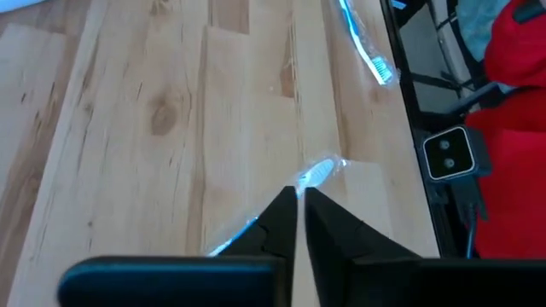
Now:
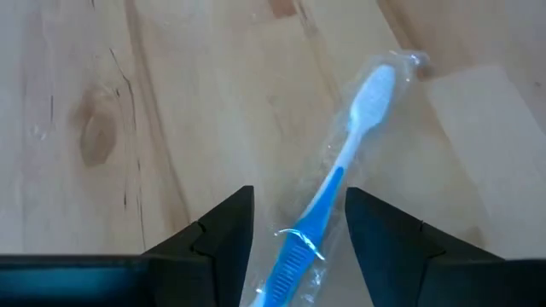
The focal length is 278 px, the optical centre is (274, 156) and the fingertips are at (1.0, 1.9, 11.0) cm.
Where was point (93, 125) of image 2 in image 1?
[162, 112]
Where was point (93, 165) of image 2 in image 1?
[156, 134]
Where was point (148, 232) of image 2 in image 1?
[180, 183]
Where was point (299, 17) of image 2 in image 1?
[294, 100]
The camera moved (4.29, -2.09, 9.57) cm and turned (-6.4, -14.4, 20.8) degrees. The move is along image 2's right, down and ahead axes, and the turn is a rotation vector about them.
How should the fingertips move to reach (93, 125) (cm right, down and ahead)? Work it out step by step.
Same point in image 1: (162, 112)
Lens distortion: small
Corrected for the turn = (162, 112) rotated by (6.4, 14.4, -20.8) degrees = (222, 113)
Disparity in x = 222 - 93 = 129 px
Pixels from centre = 222 - 274 = -52 px
Depth = (focal length * move right - pixels from centre * move ahead) / disparity = (278 * 4.29 - (-52) * 9.57) / 129 = (1192.62 - (-497.64)) / 129 = 1690.26 / 129 = 13.1 cm
Right of the camera ≈ -8.7 cm
Down from the camera ≈ -1.5 cm
Offset = (right, down, depth) - fingertips = (-8.7, -1.5, 13.1) - (1.0, 1.9, 11.0) = (-9.7, -3.4, 2.1) cm
Between the fingers? no
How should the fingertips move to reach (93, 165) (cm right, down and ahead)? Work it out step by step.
Same point in image 1: (156, 134)
Lens distortion: small
Corrected for the turn = (156, 134) rotated by (6.4, 14.4, -20.8) degrees = (225, 134)
Disparity in x = 225 - 93 = 132 px
Pixels from centre = 225 - 274 = -49 px
Depth = (focal length * move right - pixels from centre * move ahead) / disparity = (278 * 4.29 - (-49) * 9.57) / 132 = (1192.62 - (-468.93)) / 132 = 1661.55 / 132 = 12.6 cm
Right of the camera = (x - centre x) * depth / focal length = (93 - 274) * 12.6 / 278 = -8.2 cm
Down from the camera = (y - centre y) * depth / focal length = (165 - 156) * 12.6 / 278 = 0.4 cm
Offset = (right, down, depth) - fingertips = (-8.2, 0.4, 12.6) - (1.0, 1.9, 11.0) = (-9.2, -1.5, 1.6) cm
Between the fingers? no
